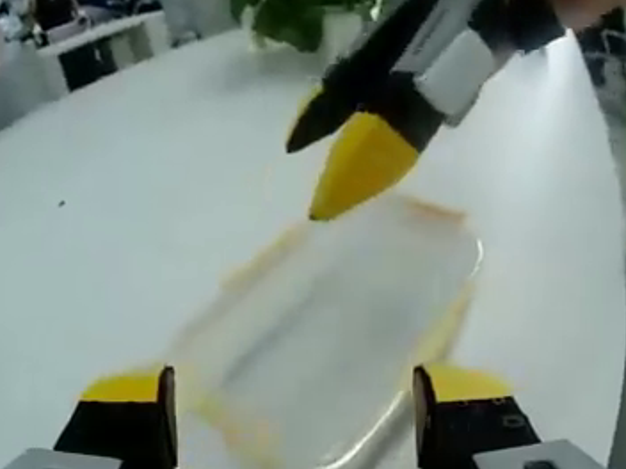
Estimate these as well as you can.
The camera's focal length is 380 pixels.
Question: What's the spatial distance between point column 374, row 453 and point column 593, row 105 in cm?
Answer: 68.5

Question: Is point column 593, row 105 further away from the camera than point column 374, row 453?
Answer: Yes

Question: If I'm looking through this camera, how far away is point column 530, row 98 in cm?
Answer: 54.6

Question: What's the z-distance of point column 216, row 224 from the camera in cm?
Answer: 35.5

